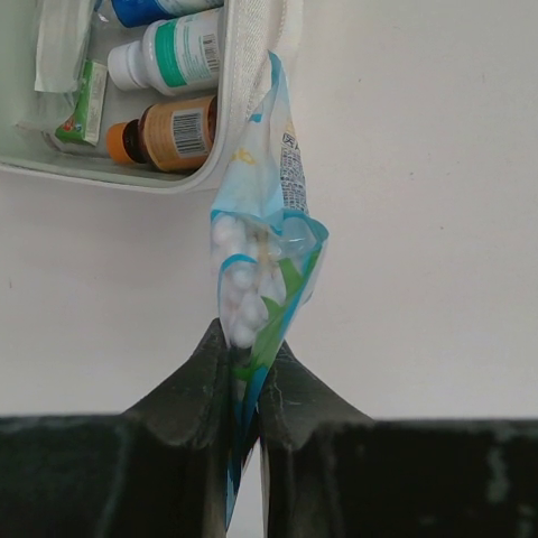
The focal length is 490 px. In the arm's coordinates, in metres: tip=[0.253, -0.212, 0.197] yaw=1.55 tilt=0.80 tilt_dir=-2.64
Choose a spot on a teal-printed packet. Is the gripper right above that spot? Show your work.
Teal-printed packet: pixel (269, 240)
Going straight down, the gripper lands at: (379, 244)
Offset right in the image ≈ 0.012 m, ignoring height (the point only appears left of the landing spot because of the viewpoint)
Offset up in the image ≈ 0.030 m
Image right, in the arm's axes = (cos(yaw), sin(yaw)) = (cos(1.55), sin(1.55)) = (0.021, 1.000)
Image up, in the arm's axes = (-sin(yaw), cos(yaw)) = (-1.000, 0.021)
Move = offset right * image right + offset up * image up = 0.012 * (0.021, 1.000) + 0.030 * (-1.000, 0.021) = (-0.030, 0.013) m
New position = tip + move = (0.253, -0.212) + (-0.030, 0.013) = (0.223, -0.199) m
Distance to move = sqrt((-0.030)^2 + 0.013^2) = 0.033 m
Lined up (within 0.02 m)? 0.033 >= 0.02, so no
